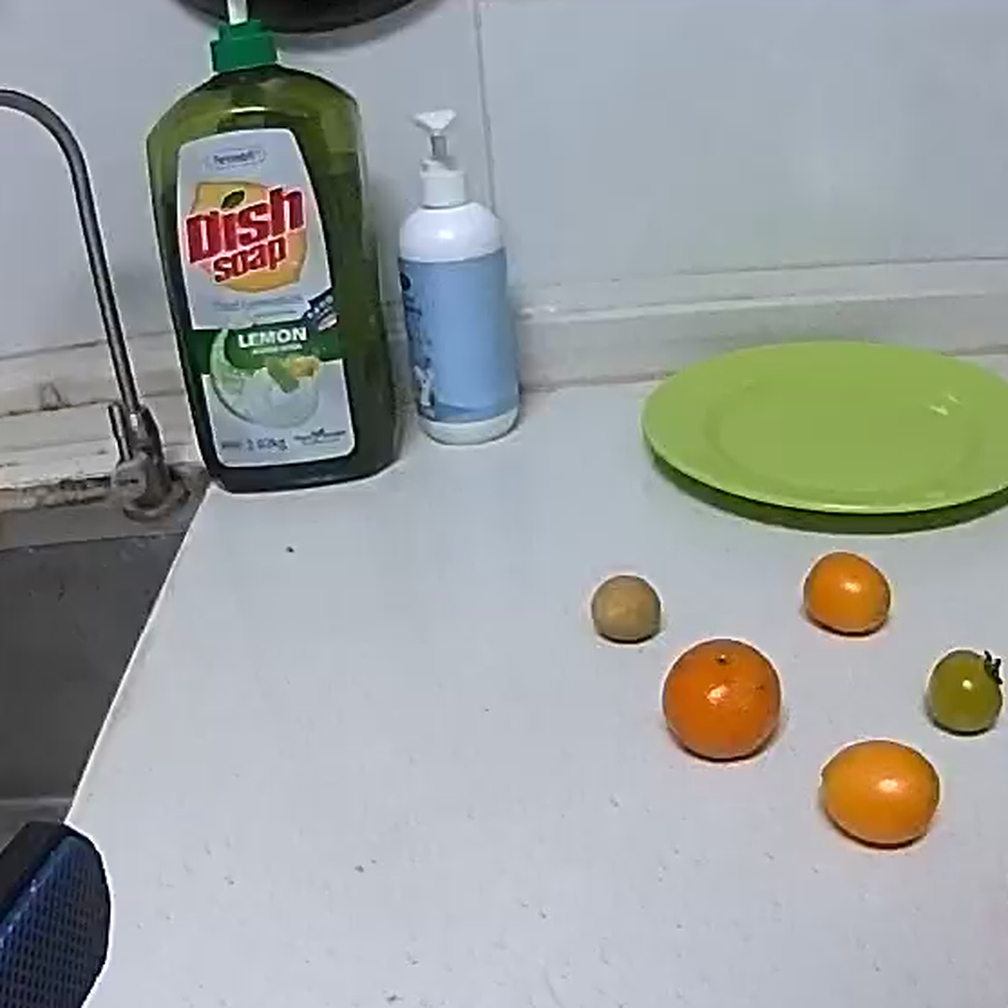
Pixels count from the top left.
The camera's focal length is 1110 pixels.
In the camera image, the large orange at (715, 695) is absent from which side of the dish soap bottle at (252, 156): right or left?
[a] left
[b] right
[a]
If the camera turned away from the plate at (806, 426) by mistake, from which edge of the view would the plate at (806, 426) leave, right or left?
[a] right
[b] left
[a]
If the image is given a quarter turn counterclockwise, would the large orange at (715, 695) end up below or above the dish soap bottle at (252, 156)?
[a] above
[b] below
[a]
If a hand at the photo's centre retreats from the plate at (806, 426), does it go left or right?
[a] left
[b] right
[a]
